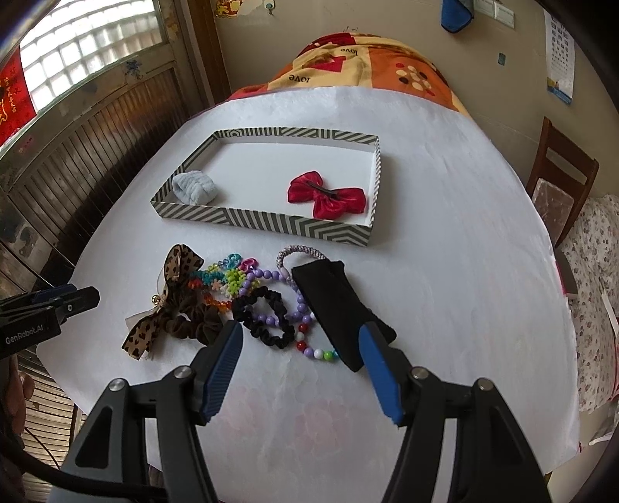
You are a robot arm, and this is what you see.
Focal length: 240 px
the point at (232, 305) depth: 22.2 cm.
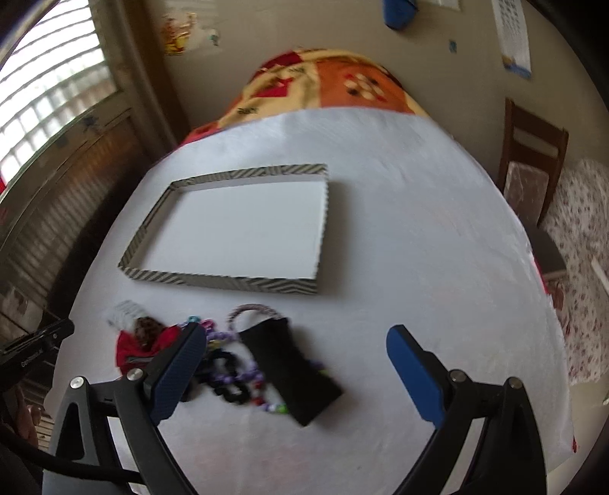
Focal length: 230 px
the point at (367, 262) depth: 28.2 cm.
